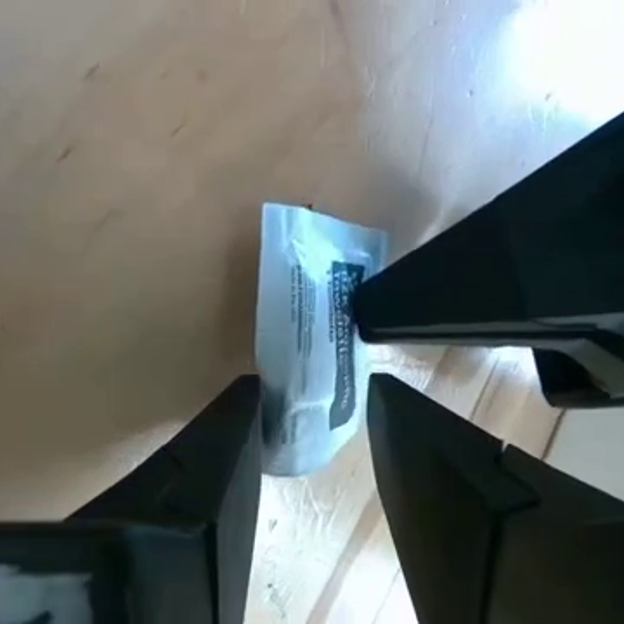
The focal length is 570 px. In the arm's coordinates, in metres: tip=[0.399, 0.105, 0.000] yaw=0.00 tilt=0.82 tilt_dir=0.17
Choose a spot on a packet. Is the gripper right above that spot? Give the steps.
Packet: pixel (321, 252)
Where the gripper would land: (314, 401)
Error right in the picture ≈ 0.006 m
Error up in the picture ≈ 0.029 m
Picture right, in the arm's axes = (cos(yaw), sin(yaw)) = (cos(0.00), sin(0.00)) = (1.000, 0.000)
Picture up, in the arm's axes = (-sin(yaw), cos(yaw)) = (0.000, 1.000)
Move = error right · picture right + error up · picture up = 0.006 · (1.000, 0.000) + 0.029 · (0.000, 1.000) = (0.006, 0.029) m
New position = tip + move = (0.399, 0.105) + (0.006, 0.029) = (0.405, 0.134) m
Distance to move = √(0.006² + 0.029²) = 0.030 m
Lined up (within 0.02 m)? 0.030 ≥ 0.02, so no
